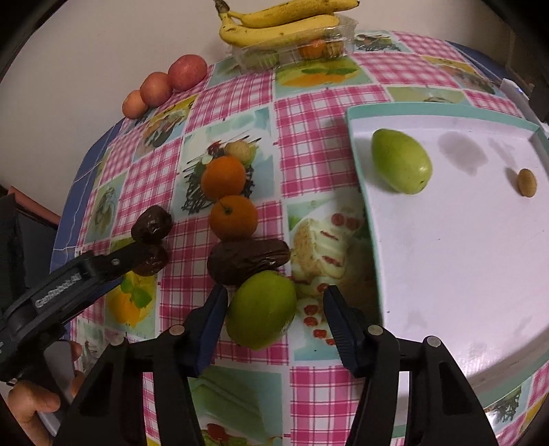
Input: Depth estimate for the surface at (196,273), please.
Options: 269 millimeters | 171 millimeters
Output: 171 millimeters
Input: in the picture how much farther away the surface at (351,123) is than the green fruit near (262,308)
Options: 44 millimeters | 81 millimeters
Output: 44 millimeters
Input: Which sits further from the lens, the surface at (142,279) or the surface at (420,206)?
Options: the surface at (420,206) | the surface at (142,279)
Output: the surface at (142,279)
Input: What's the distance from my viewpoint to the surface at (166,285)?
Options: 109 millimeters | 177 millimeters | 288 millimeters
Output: 177 millimeters
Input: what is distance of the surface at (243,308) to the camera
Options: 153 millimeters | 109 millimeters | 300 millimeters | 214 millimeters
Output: 109 millimeters
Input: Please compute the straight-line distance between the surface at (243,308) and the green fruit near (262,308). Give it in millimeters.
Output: 11 millimeters
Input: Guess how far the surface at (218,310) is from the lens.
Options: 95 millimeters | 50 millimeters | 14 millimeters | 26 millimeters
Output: 95 millimeters
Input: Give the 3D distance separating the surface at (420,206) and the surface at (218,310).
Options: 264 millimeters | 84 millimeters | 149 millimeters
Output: 149 millimeters
